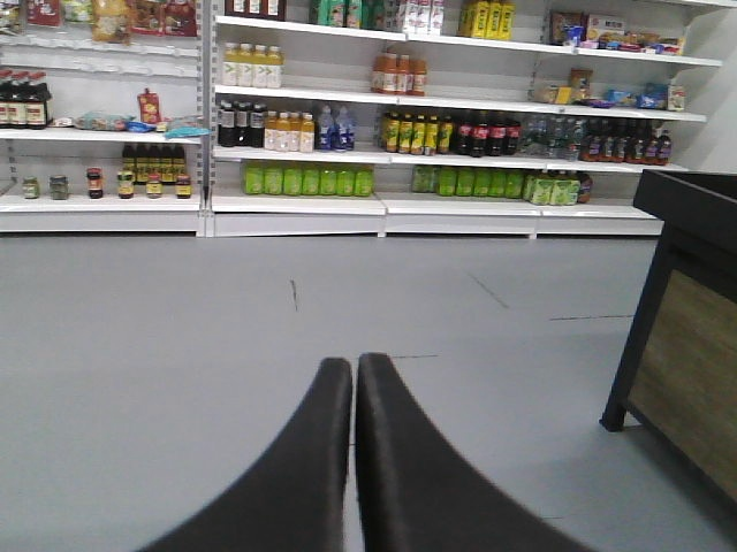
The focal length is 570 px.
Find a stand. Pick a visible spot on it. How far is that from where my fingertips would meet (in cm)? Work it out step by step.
Where the fingertips would meet: pixel (355, 394), depth ≈ 12.0 cm
Stand: pixel (679, 346), depth ≈ 139.1 cm
Forward = object depth - fingertip depth = 139.1 - 12.0 = 127.1 cm
Right of the fingertips ≈ 79.1 cm
Down from the fingertips ≈ 19.8 cm
Distance = √(forward² + right² + down²) = √(127.1² + 79.1² + 19.8²) = 151.0 cm
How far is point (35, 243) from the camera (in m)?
2.492
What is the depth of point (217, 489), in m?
1.284
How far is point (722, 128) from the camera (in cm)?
316.2
